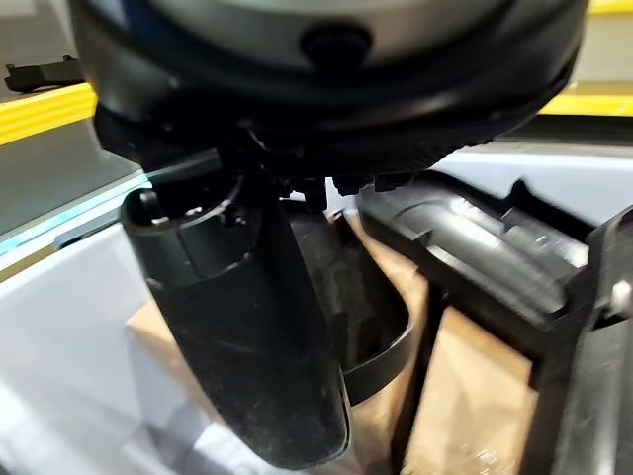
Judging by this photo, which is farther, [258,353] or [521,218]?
[521,218]

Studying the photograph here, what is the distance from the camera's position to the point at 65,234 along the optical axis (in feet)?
0.906

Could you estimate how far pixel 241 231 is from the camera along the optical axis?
0.197 feet

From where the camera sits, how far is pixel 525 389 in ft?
0.634

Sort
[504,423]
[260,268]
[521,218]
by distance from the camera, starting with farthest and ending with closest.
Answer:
[521,218]
[504,423]
[260,268]

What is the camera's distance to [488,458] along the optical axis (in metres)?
0.170

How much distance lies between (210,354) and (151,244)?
0.029 meters

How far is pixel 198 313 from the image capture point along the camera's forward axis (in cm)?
6.4

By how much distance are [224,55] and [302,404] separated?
3.24 inches

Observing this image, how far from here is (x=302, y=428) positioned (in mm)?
88

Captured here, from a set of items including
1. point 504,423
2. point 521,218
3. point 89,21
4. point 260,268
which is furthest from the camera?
point 521,218

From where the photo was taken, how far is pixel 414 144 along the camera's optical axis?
0.060 meters

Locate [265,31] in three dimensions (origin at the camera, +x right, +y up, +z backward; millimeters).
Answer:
(-7, 30, -41)

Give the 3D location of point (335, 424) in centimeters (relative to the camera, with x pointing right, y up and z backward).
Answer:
(0.7, -5.5, -9.4)

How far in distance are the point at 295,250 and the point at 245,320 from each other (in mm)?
20

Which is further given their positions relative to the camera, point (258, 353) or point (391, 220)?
point (391, 220)

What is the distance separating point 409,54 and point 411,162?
0.027 m

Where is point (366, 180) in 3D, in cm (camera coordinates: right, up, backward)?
(1.6, 2.0, -9.1)

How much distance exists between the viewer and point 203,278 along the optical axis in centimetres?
6.0

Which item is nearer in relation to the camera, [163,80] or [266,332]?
[163,80]

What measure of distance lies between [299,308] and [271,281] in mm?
12

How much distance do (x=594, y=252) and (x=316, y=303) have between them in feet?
0.739

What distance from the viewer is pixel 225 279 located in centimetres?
6.1
